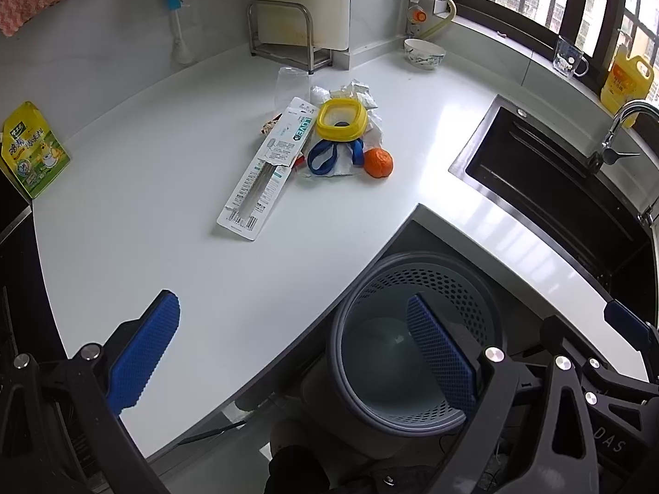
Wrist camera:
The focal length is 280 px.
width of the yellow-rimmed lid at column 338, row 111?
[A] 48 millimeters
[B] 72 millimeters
B
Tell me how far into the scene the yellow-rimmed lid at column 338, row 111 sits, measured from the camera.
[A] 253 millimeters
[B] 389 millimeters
B
